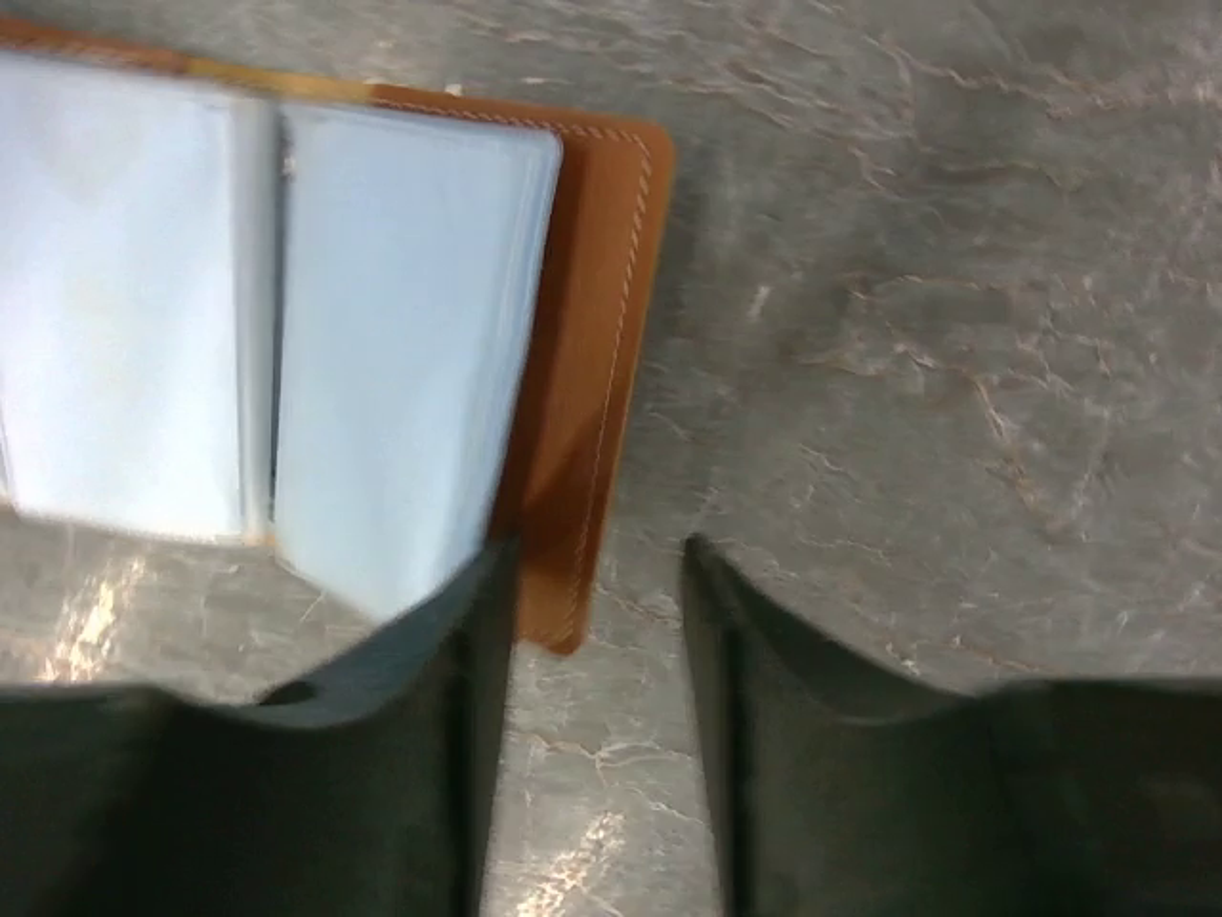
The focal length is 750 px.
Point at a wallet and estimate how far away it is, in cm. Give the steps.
Pixel: (384, 501)
Opposite edges: (263, 537), (339, 81)
Apparent size = √((339 − 263)² + (537 − 81)²) = 462 px
Actual size ≈ 9.9 cm
Distance from the camera = focal length × actual size ÷ apparent size = 750 × 9.9 ÷ 462 = 16.1 cm
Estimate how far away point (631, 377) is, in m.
0.152
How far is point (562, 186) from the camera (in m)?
0.140
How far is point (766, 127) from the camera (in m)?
0.154
